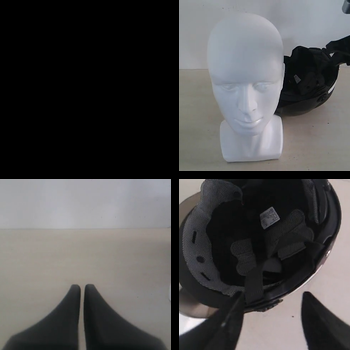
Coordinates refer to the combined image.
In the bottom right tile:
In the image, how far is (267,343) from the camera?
1.076 ft

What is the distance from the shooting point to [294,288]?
0.177 metres

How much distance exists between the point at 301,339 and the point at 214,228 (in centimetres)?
25.8

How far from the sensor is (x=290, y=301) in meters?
0.343

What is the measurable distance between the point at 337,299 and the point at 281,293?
0.197 metres

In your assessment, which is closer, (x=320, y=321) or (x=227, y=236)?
(x=320, y=321)

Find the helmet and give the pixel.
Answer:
(257, 239)

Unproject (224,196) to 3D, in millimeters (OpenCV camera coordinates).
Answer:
(-73, -124, 323)

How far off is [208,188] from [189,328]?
0.914ft

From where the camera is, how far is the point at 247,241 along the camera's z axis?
0.354 metres

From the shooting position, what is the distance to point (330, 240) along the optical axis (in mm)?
180

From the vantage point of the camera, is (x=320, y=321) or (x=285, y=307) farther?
(x=285, y=307)

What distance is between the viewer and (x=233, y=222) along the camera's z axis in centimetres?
35.0

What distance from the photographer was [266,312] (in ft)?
1.135

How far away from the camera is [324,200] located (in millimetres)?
193

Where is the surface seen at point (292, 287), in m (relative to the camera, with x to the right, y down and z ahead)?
(0.028, 0.023, 0.176)

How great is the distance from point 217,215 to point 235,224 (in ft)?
0.121

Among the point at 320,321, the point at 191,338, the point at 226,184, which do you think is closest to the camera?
the point at 191,338
